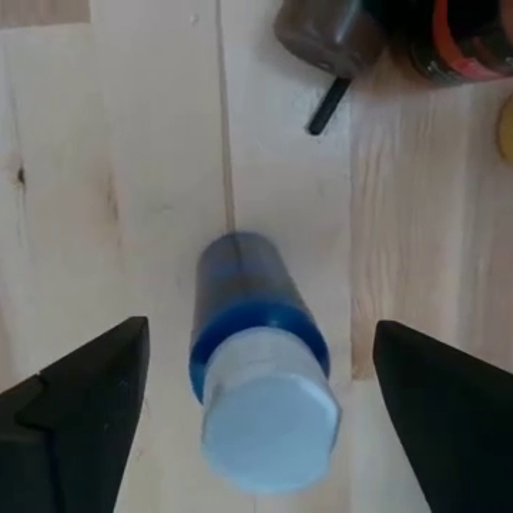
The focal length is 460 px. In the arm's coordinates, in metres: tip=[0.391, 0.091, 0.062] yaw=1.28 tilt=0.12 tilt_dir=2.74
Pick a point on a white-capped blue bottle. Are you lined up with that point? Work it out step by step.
White-capped blue bottle: pixel (254, 355)
Spot straight below the gripper: (264, 336)
Gap right in the picture ≈ -0.004 m
Gap up in the picture ≈ 0.004 m
Picture right, in the arm's axes = (cos(yaw), sin(yaw)) = (cos(1.28), sin(1.28)) = (0.287, 0.958)
Picture up, in the arm's axes = (-sin(yaw), cos(yaw)) = (-0.958, 0.287)
Move = gap right · picture right + gap up · picture up = -0.004 · (0.287, 0.958) + 0.004 · (-0.958, 0.287) = (-0.005, -0.003) m
Goal = tip + move = (0.391, 0.091) + (-0.005, -0.003) = (0.386, 0.088) m
Length of the move = √((-0.005)² + (-0.003)²) = 0.006 m
Lined up (within 0.02 m)? 0.006 < 0.02, so yes
